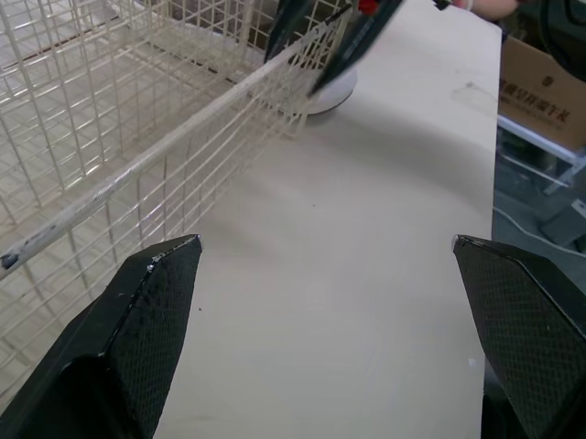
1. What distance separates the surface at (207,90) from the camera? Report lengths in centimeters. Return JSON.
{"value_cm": 30.7}
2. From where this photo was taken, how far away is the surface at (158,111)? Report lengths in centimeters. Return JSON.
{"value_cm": 26.9}
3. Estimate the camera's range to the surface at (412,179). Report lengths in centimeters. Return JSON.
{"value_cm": 30.9}
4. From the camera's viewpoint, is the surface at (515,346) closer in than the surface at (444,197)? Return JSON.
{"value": true}
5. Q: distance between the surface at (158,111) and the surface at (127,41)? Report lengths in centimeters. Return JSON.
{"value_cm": 8.2}
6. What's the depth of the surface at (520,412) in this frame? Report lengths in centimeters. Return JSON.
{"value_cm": 7.0}
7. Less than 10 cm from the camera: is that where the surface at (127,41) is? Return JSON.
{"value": false}
